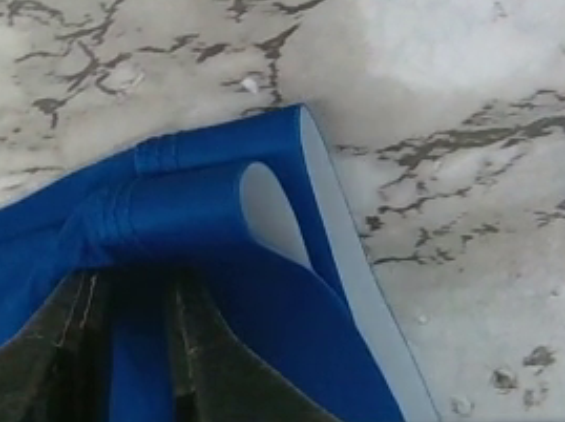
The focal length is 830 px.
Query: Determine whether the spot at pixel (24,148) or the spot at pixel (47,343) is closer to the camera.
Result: the spot at pixel (47,343)
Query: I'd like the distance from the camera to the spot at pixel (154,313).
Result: about 14.9 cm
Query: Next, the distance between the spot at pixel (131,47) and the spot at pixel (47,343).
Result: about 5.9 cm
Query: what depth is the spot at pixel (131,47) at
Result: about 14.1 cm
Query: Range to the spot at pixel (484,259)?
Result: about 14.7 cm
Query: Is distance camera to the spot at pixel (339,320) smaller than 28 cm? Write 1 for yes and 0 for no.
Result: 1
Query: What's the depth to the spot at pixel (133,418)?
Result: about 15.6 cm
